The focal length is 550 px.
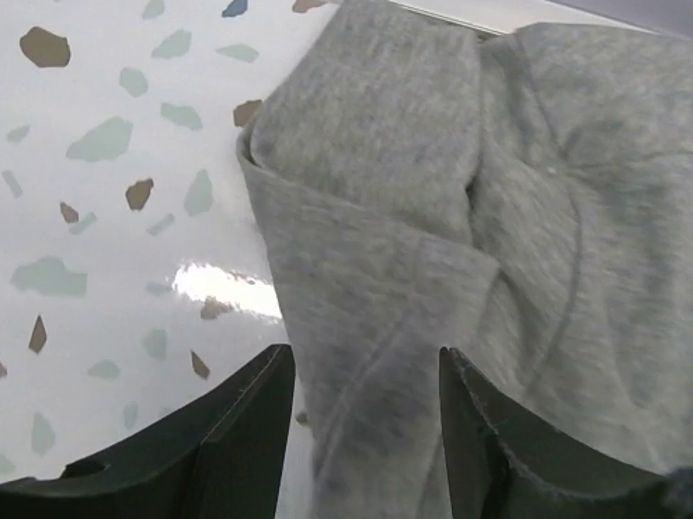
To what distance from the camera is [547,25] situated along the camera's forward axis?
187 millimetres

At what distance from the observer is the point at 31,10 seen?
0.212 m

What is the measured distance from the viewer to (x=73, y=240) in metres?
0.204

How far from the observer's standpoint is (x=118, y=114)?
0.680ft

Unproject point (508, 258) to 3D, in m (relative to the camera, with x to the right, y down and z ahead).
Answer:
(0.054, 0.000, 0.179)

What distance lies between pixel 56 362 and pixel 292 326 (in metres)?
0.085

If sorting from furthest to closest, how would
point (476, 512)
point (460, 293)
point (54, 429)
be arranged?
point (54, 429) → point (460, 293) → point (476, 512)

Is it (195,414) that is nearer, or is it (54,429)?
(195,414)

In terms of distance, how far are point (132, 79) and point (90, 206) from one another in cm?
4.9

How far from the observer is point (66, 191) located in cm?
20.5

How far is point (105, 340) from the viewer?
0.655 feet

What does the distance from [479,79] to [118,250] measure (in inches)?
5.62

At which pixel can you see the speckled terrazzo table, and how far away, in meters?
(76, 136), 0.207 meters

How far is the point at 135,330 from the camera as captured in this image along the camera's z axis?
0.200 meters

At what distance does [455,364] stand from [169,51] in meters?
0.160

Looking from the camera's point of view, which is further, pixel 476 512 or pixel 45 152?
pixel 45 152

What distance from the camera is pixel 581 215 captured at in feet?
0.616

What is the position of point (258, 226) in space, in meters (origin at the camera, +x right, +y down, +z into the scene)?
(-0.031, -0.012, 0.198)
